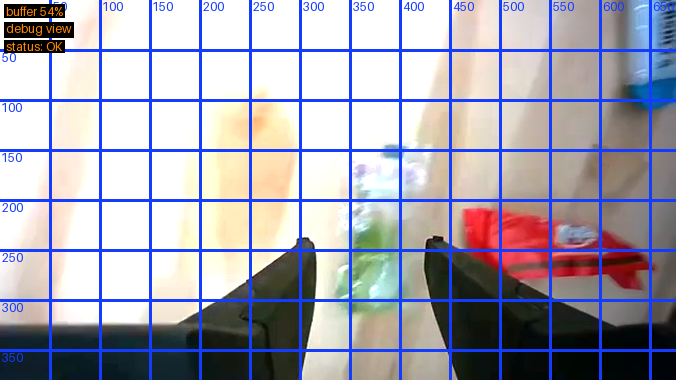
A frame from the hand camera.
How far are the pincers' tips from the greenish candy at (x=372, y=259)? 4.0 centimetres
